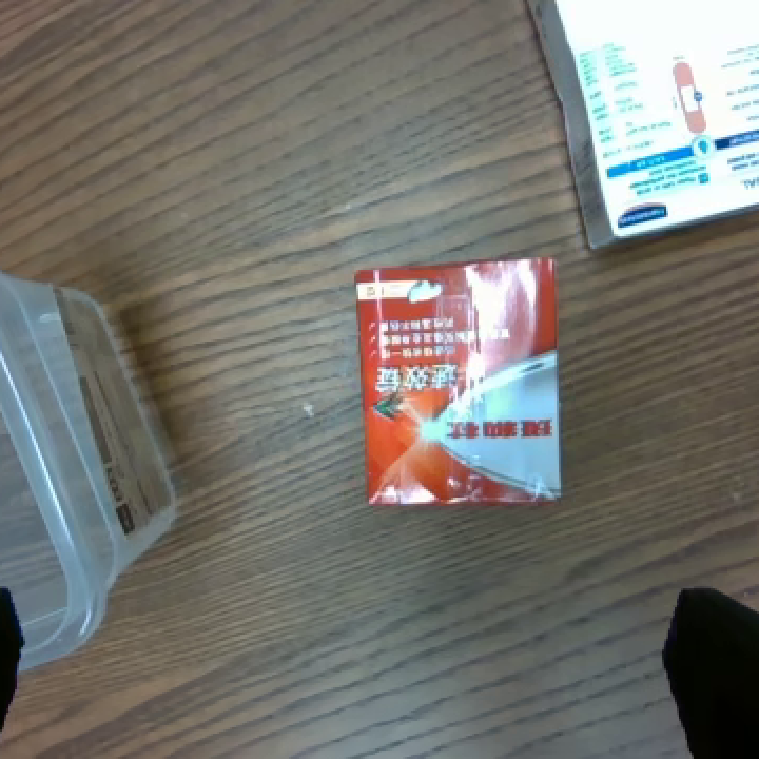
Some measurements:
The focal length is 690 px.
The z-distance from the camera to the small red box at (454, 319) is 243mm.
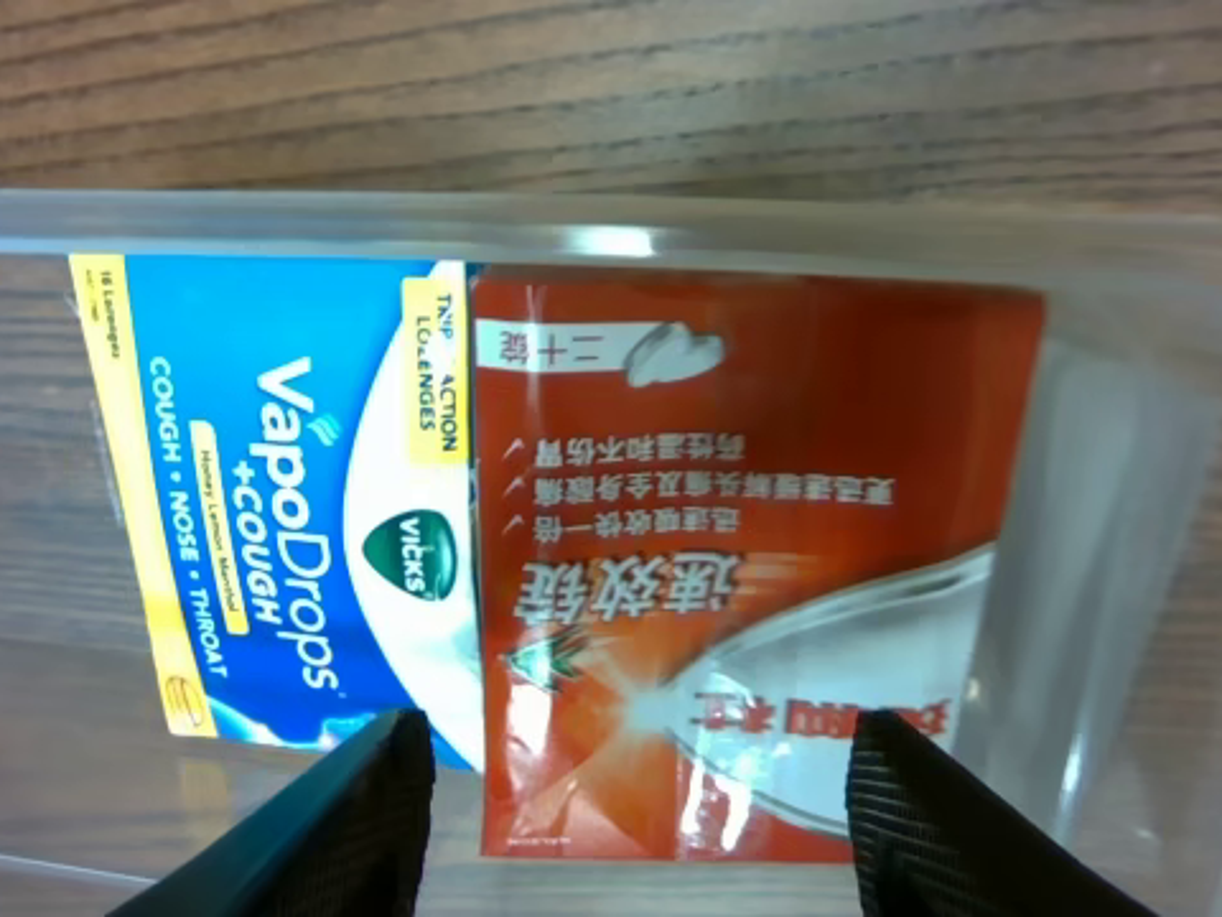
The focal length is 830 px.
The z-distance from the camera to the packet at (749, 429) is 115mm.
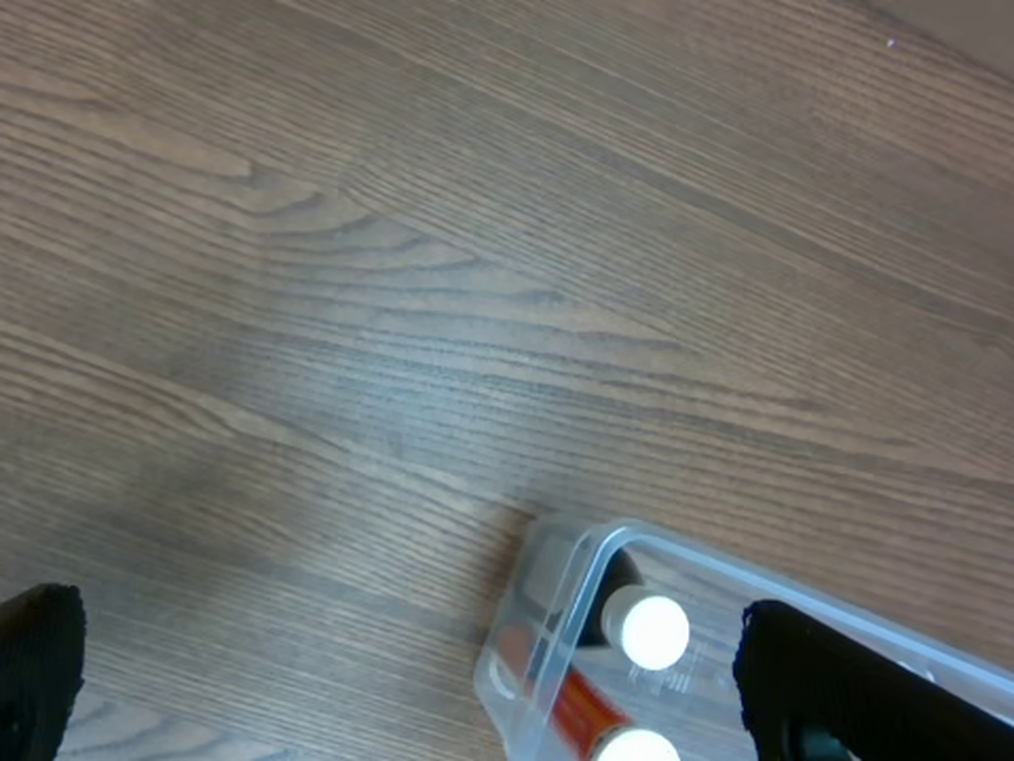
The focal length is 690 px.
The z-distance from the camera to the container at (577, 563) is 324mm.
